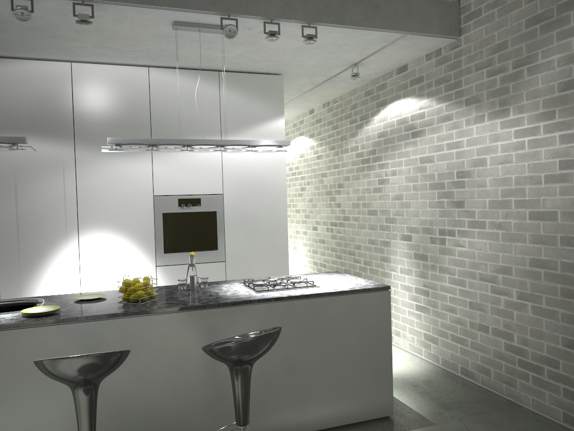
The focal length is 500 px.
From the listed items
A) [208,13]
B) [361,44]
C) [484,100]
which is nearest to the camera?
[208,13]

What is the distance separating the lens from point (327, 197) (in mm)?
7046

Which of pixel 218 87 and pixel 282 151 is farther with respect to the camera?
pixel 218 87

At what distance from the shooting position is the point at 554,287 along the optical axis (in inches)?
138

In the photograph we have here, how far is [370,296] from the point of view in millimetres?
3599

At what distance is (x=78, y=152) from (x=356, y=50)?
9.07 ft

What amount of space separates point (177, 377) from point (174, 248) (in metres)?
2.02

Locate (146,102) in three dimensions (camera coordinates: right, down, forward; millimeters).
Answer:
(-1382, -1102, 4873)

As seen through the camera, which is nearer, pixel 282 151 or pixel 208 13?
pixel 208 13

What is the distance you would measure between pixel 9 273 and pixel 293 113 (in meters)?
4.68

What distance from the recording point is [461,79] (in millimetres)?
4321

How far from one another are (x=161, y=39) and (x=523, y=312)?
3.61 metres

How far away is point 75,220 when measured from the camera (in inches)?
184

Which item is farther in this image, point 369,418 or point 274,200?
point 274,200

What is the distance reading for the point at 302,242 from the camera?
7.98 m

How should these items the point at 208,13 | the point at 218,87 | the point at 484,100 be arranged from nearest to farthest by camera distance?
the point at 208,13, the point at 484,100, the point at 218,87

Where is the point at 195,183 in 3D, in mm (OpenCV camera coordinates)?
(-931, -327, 5049)

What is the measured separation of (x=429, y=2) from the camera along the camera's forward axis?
420 centimetres

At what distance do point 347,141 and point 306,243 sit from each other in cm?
204

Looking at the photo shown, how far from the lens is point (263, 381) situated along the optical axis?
3.33 m

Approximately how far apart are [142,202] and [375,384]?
2.77 meters

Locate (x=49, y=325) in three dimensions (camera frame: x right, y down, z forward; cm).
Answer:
(-138, 64, 289)

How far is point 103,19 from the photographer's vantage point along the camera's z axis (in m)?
3.67
